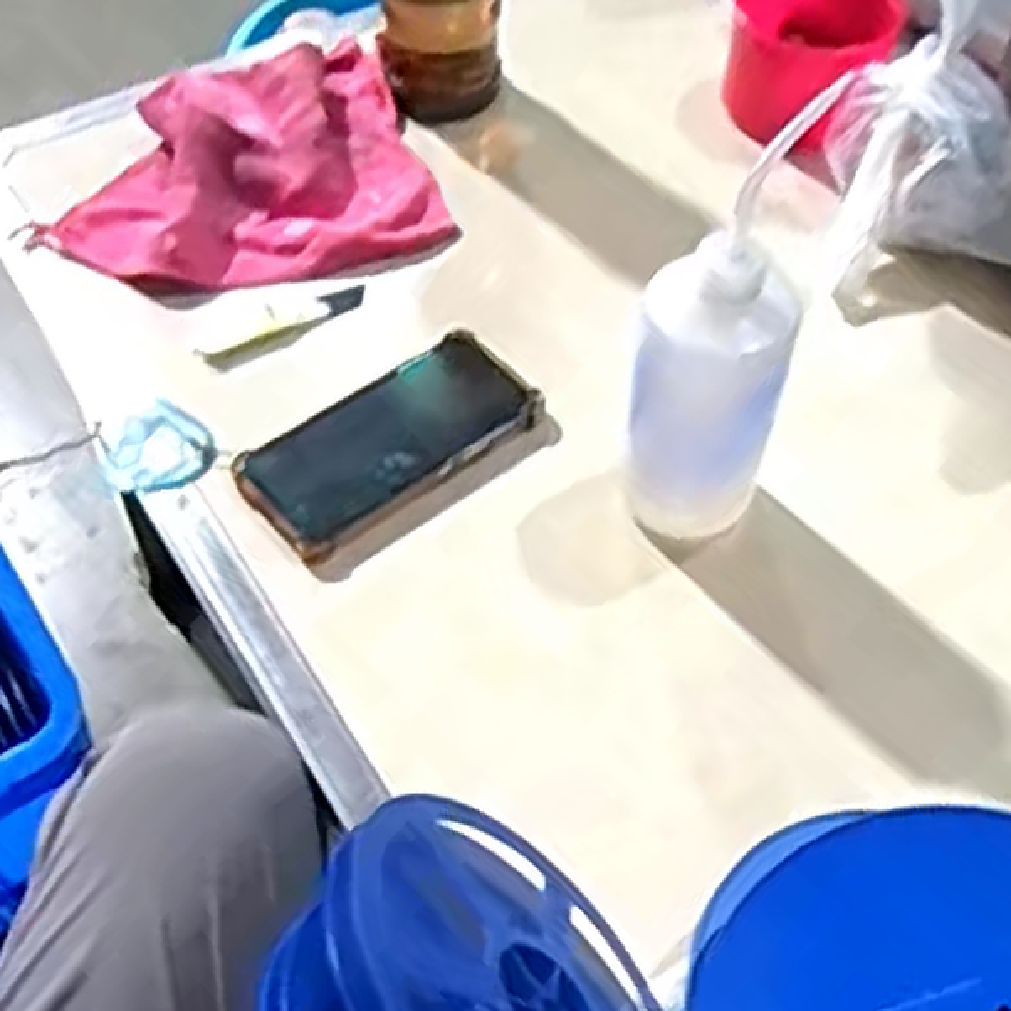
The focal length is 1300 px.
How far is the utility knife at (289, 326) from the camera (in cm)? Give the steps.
Edges: (199, 356), (359, 284)
Actual size across the view ≈ 10.3 cm
Size in the image = √((359 - 199)² + (356 - 284)²) = 175 px
Depth = focal length · actual size / size in the image = 1300 · 10.3 / 175 = 76.5 cm
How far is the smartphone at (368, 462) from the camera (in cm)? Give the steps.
Edges: (266, 520), (508, 364)
Actual size across the view ≈ 15.6 cm
Size in the image = √((508 - 266)² + (520 - 364)²) = 288 px
Depth = focal length · actual size / size in the image = 1300 · 15.6 / 288 = 70.4 cm
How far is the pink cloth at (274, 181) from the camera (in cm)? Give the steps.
Edges: (34, 242), (410, 146)
Actual size across the view ≈ 24.5 cm
Size in the image = √((410 - 34)² + (242 - 146)²) = 388 px
Depth = focal length · actual size / size in the image = 1300 · 24.5 / 388 = 82.1 cm
